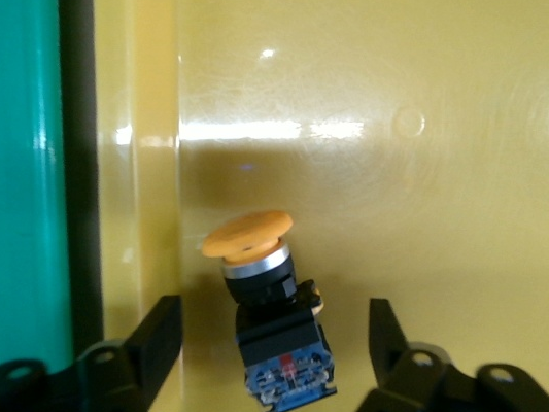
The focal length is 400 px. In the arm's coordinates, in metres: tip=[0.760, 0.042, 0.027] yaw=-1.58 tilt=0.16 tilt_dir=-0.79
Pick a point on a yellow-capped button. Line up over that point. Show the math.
Yellow-capped button: at (266, 317)
Going straight down, the gripper lands at: (278, 314)
Gap right in the picture ≈ -0.005 m
Gap up in the picture ≈ 0.000 m
Picture right, in the arm's axes = (cos(yaw), sin(yaw)) = (cos(-1.58), sin(-1.58)) = (-0.009, -1.000)
Picture up, in the arm's axes = (-sin(yaw), cos(yaw)) = (1.000, -0.009)
Move = gap right * picture right + gap up * picture up = -0.005 * (-0.009, -1.000) + 0.000 * (1.000, -0.009) = (0.000, 0.005) m
Goal = tip + move = (0.760, 0.042) + (0.000, 0.005) = (0.760, 0.047) m
Distance to move = sqrt(0.000^2 + 0.005^2) = 0.005 m
Lined up already (within 0.02 m)? 0.005 < 0.02, so yes
